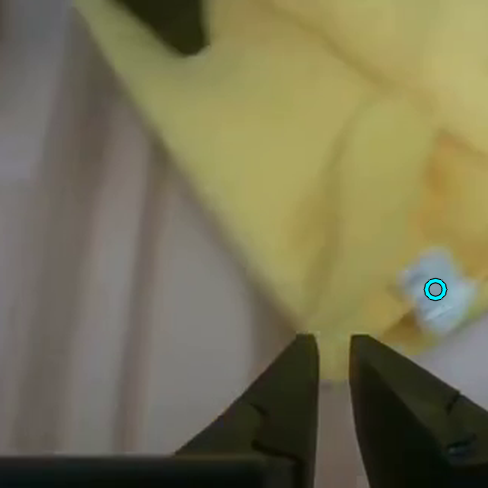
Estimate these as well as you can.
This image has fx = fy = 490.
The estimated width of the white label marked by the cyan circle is 2.0 centimetres.
